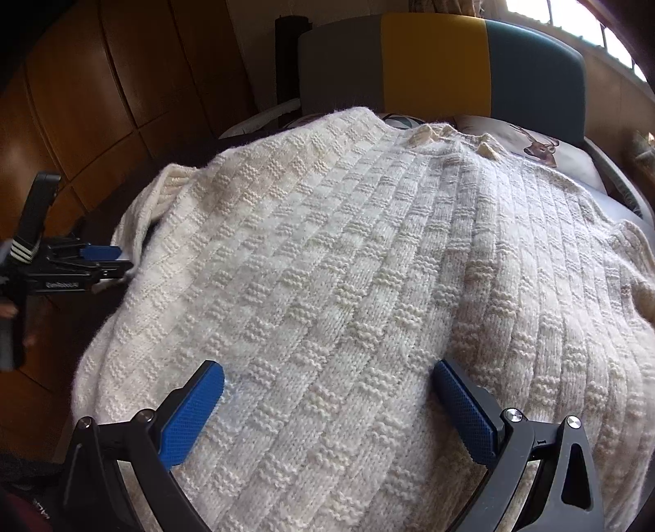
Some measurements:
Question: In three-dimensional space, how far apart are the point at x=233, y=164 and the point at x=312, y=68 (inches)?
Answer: About 36.5 inches.

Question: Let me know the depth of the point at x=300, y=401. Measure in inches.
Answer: About 4.2 inches.

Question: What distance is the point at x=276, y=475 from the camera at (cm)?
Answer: About 8.3 centimeters.

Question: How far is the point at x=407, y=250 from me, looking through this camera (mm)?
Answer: About 153 millimeters.

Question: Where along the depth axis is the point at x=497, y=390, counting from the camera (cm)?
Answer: About 8.9 centimeters.

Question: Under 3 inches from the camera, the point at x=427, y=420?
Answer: No.

